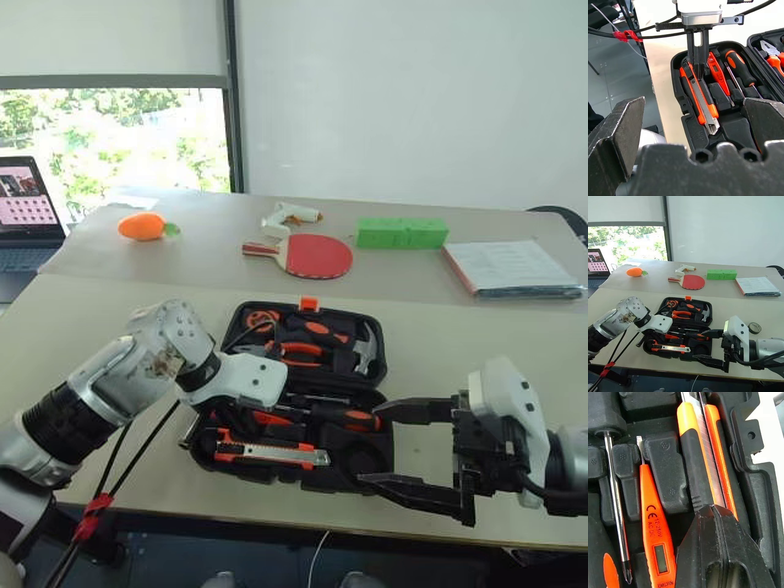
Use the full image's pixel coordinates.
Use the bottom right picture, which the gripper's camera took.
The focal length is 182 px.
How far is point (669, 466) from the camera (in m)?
0.111
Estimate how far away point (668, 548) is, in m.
0.110
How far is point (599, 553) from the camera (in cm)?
10.6
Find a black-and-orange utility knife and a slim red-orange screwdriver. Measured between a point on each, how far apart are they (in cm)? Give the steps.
Black-and-orange utility knife: at (704, 460), depth ≈ 11.0 cm
Slim red-orange screwdriver: at (655, 543), depth ≈ 10.9 cm
Offset in the image plane ≈ 5.8 cm
Depth offset = 11.0 - 10.9 = 0.1 cm
Straight-line distance = √(offset in the image plane² + depth offset²) = √(5.8² + 0.1²) = 5.8 cm
